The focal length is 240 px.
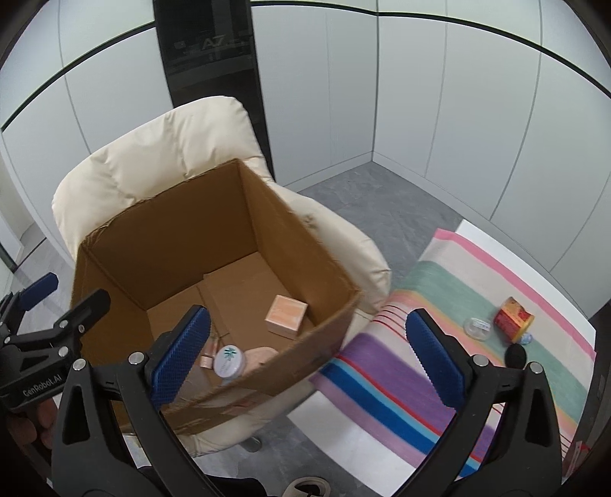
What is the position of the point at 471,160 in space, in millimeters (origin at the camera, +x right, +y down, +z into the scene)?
(830, -406, 916)

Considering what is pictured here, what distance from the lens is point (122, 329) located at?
0.872 feet

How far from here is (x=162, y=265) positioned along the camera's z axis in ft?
1.175

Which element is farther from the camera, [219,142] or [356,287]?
[219,142]

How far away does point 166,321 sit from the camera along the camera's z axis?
0.378 meters

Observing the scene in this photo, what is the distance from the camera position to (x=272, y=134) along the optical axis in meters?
1.019

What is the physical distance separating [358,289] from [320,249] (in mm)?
56

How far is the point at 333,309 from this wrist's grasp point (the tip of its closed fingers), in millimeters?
150

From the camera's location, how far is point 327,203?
1.259 meters

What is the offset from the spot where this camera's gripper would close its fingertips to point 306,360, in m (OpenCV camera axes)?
(-0.001, 0.086, 0.091)

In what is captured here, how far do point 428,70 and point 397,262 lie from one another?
0.981m

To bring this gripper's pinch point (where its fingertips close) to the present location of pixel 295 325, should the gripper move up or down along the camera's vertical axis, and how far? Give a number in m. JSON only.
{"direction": "down", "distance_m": 0.089}

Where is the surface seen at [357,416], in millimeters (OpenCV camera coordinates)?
(67, 229, 240)

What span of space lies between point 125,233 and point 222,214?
0.555ft

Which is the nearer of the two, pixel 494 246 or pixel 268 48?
pixel 494 246

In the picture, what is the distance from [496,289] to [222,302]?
526 mm

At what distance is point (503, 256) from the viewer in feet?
1.267

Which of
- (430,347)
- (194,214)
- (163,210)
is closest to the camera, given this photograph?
(430,347)

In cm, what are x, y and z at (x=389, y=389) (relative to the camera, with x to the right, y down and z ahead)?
(11.3, 20.2, 26.1)

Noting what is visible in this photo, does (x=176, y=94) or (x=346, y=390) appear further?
(x=176, y=94)

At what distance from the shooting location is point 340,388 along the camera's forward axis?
0.270 meters

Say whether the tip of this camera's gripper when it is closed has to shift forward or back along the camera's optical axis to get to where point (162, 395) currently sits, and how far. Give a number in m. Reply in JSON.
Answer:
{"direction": "back", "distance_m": 0.072}

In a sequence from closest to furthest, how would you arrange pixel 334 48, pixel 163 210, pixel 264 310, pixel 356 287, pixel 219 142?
pixel 356 287
pixel 163 210
pixel 264 310
pixel 219 142
pixel 334 48

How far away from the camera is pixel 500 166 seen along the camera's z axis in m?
0.781

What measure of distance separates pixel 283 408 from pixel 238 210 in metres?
0.339

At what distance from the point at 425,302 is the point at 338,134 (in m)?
1.147

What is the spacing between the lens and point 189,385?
0.294 metres
